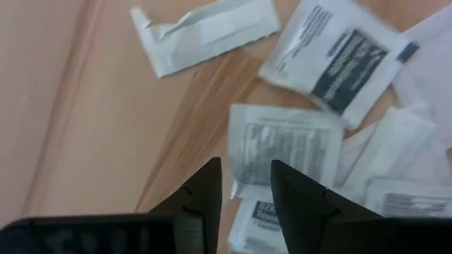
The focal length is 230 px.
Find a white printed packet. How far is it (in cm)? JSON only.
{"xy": [341, 55], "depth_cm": 10.4}
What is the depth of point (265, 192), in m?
0.121
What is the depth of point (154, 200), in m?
0.124
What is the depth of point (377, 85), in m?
0.107
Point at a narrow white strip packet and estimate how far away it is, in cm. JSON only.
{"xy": [256, 237], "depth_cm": 12.8}
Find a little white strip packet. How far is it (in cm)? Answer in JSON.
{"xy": [404, 130], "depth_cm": 11.2}
